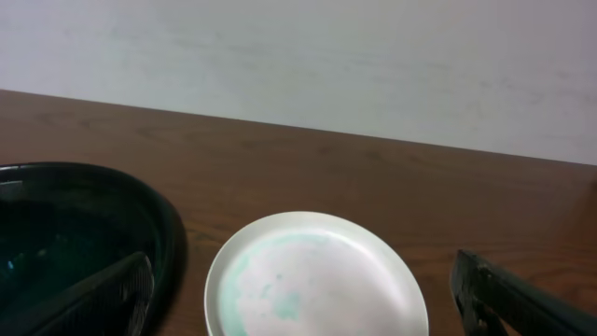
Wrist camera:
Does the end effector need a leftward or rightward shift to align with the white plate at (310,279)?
With the gripper as reference, the white plate at (310,279) sits to the right.
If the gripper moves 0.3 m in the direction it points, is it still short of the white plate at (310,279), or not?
no
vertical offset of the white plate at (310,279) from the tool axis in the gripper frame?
In the gripper's own frame, the white plate at (310,279)'s up/down displacement from the approach line is 0.144 m down.
